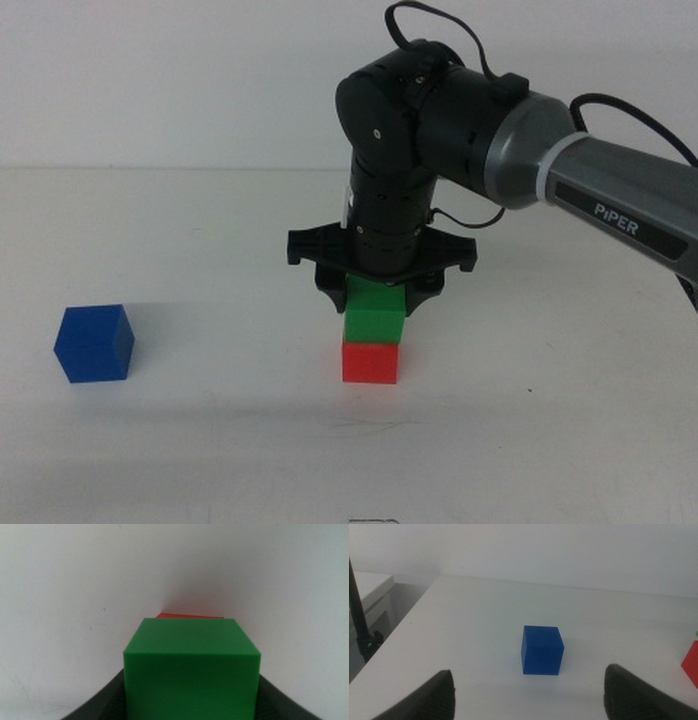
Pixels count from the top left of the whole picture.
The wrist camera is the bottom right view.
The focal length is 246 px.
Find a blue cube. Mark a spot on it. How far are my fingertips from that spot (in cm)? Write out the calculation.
Where the fingertips would meet: at (533, 682), depth ≈ 11.9 cm
Blue cube: at (541, 650), depth ≈ 31.8 cm
Ahead = object depth − fingertip depth = 31.8 − 11.9 = 19.9 cm
Right of the fingertips ≈ 1.6 cm
Down from the fingertips ≈ 0.7 cm
Distance = √(ahead² + right² + down²) = √(19.9² + 1.6² + 0.7²) = 20.0 cm
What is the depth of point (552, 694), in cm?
31.8
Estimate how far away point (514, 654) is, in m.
0.383
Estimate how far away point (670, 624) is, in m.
0.511
